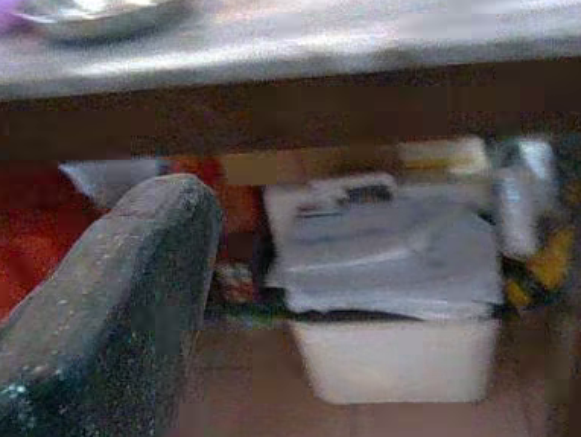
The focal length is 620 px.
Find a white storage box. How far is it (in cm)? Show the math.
Pixel: (358, 360)
Edge pixels: (305, 363), (492, 361)
Size in pixels = sqrt((492 - 305)**2 + (363 - 361)**2) = 187 px
Actual size ~ 29.0 cm
Depth = focal length * actual size / size in pixels = 620 * 29.0 / 187 = 96.1 cm
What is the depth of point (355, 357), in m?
0.949
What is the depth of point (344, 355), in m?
0.951
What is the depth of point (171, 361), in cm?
8.0
